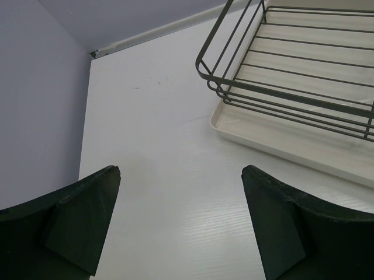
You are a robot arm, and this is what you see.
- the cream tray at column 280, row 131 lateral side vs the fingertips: right
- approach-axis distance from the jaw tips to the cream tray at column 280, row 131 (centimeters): 14.3
